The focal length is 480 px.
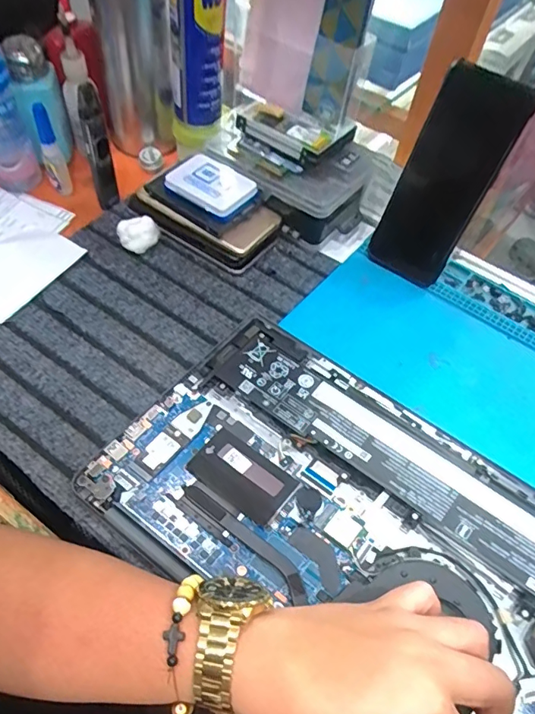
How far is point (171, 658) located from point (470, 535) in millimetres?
233

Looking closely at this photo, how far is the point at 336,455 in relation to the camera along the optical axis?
0.377 m

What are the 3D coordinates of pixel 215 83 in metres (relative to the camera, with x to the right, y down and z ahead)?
(-0.058, -0.269, 0.580)

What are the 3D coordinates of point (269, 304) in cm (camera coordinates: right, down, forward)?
(-0.1, -4.3, 50.2)

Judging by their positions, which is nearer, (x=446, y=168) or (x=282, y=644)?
(x=282, y=644)

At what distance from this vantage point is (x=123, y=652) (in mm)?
221

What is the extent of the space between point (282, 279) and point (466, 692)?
0.400m

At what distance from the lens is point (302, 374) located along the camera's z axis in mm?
418

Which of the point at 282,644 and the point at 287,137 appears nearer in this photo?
the point at 282,644

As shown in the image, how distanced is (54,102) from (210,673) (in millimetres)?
590

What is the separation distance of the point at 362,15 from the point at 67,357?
38.1 centimetres

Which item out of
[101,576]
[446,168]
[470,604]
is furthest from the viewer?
[446,168]

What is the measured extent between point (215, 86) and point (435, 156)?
0.246 metres

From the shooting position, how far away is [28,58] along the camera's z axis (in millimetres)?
549

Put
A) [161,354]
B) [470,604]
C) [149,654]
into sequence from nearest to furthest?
[149,654] < [470,604] < [161,354]

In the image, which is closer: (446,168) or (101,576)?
(101,576)

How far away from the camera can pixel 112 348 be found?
45.0cm

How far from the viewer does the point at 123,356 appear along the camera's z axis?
1.458ft

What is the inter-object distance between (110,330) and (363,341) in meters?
0.237

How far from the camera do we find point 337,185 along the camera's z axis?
1.738ft

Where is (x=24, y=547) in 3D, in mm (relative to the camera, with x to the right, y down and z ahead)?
(-155, 121, 276)

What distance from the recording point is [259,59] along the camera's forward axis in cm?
68.5

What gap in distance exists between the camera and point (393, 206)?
1.693ft
